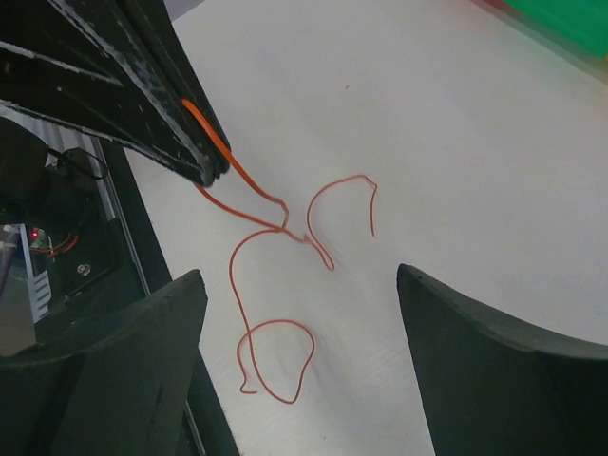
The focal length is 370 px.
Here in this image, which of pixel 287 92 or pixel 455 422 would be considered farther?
pixel 287 92

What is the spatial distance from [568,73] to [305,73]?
0.893ft

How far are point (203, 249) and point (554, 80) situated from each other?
1.272ft

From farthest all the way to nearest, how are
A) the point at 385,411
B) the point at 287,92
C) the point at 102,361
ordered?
the point at 287,92 > the point at 385,411 > the point at 102,361

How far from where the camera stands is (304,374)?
31.5 centimetres

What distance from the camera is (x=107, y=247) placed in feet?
1.340

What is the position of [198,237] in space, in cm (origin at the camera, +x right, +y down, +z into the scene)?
(-11.4, 0.4, 39.6)

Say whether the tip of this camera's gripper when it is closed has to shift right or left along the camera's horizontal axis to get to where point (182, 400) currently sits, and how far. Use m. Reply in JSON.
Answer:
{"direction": "left", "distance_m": 0.038}

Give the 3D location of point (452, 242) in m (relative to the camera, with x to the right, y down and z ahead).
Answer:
(0.129, 0.008, 0.324)

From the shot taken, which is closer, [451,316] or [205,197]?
[451,316]

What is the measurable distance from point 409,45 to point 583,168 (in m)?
0.224

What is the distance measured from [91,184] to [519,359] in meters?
0.489

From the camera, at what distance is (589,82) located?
34.7cm

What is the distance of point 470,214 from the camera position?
1.079ft

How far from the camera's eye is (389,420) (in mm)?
286

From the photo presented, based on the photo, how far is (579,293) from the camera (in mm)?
284

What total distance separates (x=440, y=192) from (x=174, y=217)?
0.282 meters

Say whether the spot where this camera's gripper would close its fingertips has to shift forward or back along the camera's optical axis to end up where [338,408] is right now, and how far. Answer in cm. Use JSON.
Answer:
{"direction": "forward", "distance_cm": 14.9}

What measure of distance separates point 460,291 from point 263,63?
35.8 centimetres

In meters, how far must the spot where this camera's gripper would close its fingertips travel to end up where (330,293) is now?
0.191

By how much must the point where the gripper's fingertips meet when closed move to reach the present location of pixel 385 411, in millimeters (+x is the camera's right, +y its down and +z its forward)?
(64, 122, 139)

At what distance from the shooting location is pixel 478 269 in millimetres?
310

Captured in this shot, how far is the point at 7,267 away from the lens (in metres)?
0.457

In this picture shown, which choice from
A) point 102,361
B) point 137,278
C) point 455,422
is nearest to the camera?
point 102,361

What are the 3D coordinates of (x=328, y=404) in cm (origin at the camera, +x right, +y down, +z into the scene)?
(1.9, 14.0, 30.1)

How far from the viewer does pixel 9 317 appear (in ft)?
1.400
